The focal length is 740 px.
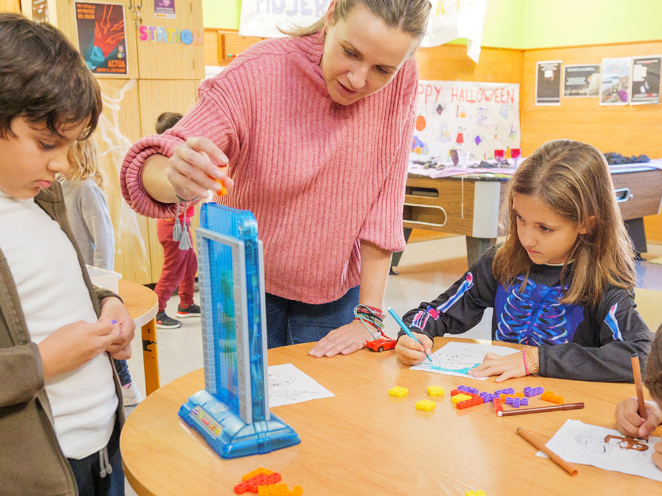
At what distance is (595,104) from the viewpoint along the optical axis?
6.74m

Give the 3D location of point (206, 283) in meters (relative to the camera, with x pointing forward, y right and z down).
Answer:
(1.02, -0.17, 0.05)

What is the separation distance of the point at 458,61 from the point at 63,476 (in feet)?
20.5

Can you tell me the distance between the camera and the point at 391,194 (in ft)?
5.08

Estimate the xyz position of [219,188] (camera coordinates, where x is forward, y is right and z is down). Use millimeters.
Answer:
(1055, -159, -85)

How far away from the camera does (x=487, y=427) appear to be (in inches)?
42.2

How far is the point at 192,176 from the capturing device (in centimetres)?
106

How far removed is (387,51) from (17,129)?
0.61m

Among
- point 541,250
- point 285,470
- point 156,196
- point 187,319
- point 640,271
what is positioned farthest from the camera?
point 640,271

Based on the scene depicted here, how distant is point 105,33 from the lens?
4192 mm

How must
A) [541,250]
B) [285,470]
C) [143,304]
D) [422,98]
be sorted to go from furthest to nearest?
1. [422,98]
2. [143,304]
3. [541,250]
4. [285,470]

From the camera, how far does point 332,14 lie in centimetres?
138

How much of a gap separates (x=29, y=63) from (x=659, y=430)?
1.00 metres

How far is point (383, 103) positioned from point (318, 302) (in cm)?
43

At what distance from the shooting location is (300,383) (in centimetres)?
125

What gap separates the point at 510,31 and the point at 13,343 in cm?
697

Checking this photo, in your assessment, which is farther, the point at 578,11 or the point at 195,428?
the point at 578,11

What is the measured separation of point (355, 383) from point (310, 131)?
1.65 feet

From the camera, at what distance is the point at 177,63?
4474 millimetres

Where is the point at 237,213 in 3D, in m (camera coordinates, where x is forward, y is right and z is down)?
(0.93, -0.12, -0.04)

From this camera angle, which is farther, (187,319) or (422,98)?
(422,98)

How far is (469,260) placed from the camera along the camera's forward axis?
4.44 m

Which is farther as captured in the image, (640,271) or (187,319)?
(640,271)
